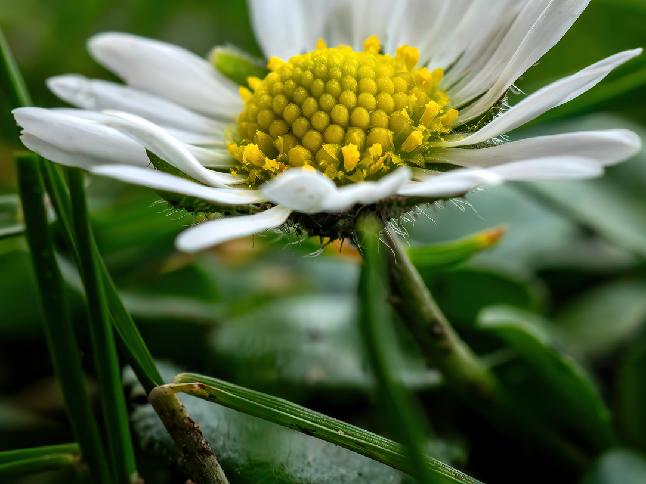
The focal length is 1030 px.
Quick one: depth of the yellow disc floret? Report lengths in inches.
1.6 in

